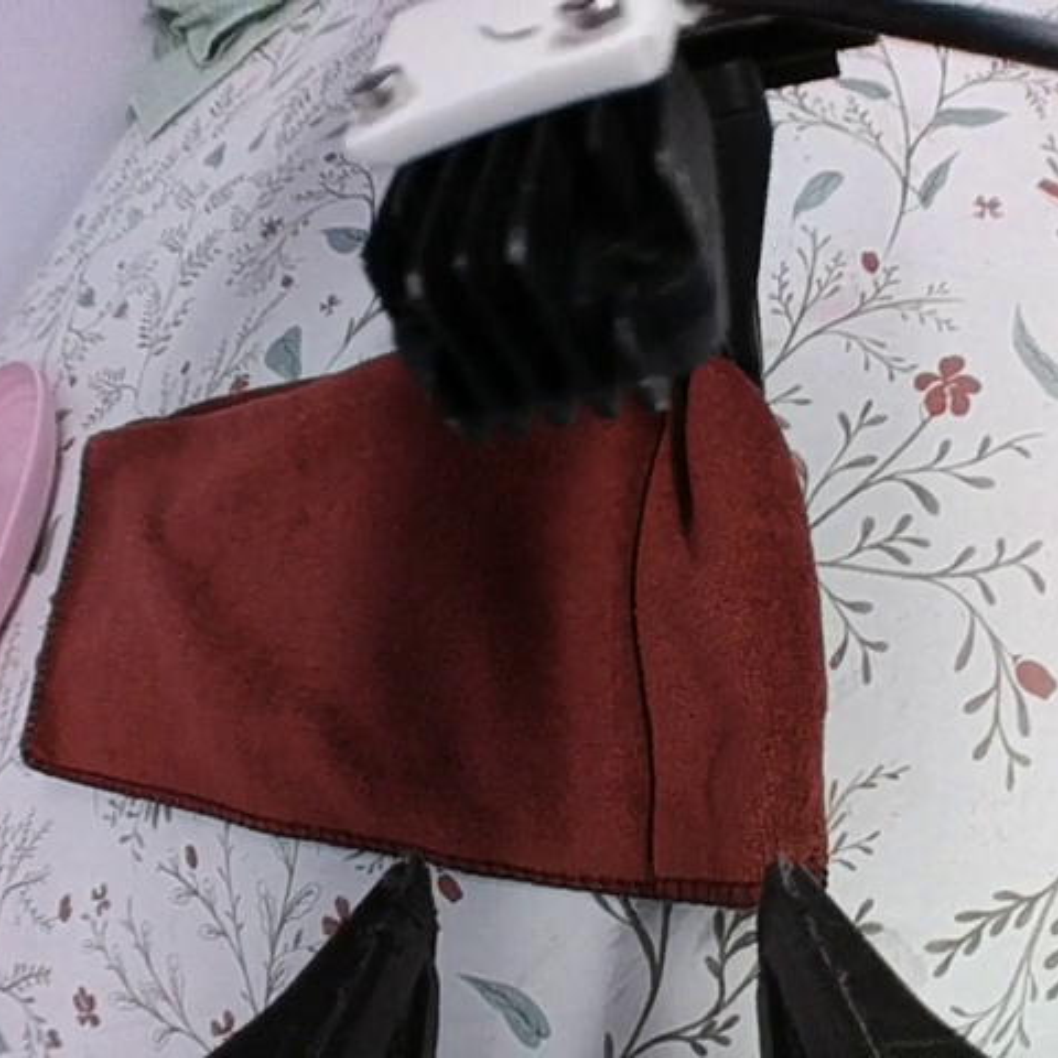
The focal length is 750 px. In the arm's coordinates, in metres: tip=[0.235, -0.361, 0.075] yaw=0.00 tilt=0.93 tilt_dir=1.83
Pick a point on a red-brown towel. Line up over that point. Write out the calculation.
Red-brown towel: at (349, 622)
Where the gripper would land: (685, 880)
Offset right in the image ≈ -0.092 m
Offset up in the image ≈ 0.065 m
Image right, in the arm's axes = (cos(yaw), sin(yaw)) = (cos(0.00), sin(0.00)) = (1.000, 0.000)
Image up, in the arm's axes = (-sin(yaw), cos(yaw)) = (0.000, 1.000)
Move = offset right × image right + offset up × image up = -0.092 × (1.000, 0.000) + 0.065 × (0.000, 1.000) = (-0.092, 0.065) m
Goal = tip + move = (0.235, -0.361) + (-0.092, 0.065) = (0.143, -0.296) m
Length of the move = √((-0.092)² + 0.065²) = 0.113 m
Lined up before the move (within 0.02 m)? 0.113 ≥ 0.02, so no
